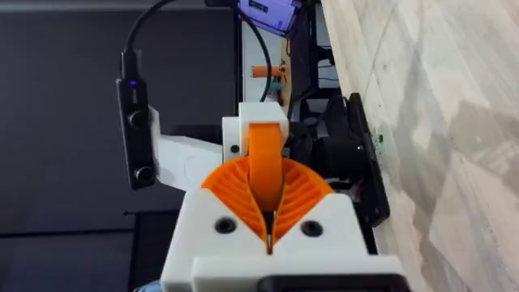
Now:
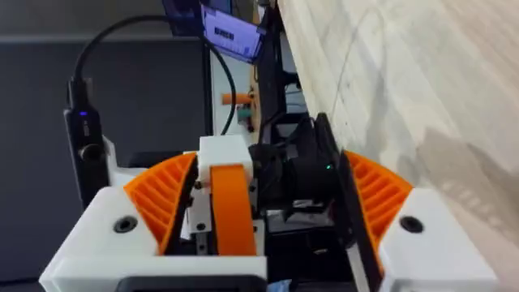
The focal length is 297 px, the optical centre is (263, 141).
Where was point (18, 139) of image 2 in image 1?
[59, 102]
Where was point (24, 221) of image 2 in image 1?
[65, 178]
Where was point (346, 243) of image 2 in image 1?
[372, 222]
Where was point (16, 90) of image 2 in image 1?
[58, 54]
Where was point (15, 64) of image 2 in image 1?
[57, 29]
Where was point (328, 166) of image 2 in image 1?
[359, 147]
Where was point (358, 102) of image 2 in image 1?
[394, 84]
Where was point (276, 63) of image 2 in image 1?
[310, 38]
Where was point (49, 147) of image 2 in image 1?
[87, 110]
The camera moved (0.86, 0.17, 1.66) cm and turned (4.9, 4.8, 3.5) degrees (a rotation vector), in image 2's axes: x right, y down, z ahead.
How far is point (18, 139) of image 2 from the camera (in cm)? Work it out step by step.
In image 1: (59, 102)
Lens distortion: small
Corrected for the turn = (59, 102) rotated by (-4.9, -4.8, -3.5) degrees = (20, 140)
Disparity in x = 20 − 18 = 2 px, too small to triangulate
Estimated depth ≈ 244.7 cm
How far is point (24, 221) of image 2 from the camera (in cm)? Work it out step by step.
In image 1: (65, 178)
Lens distortion: small
Corrected for the turn = (65, 178) rotated by (-4.9, -4.8, -3.5) degrees = (27, 221)
Disparity in x = 27 − 24 = 3 px, too small to triangulate
Estimated depth ≈ 218.5 cm
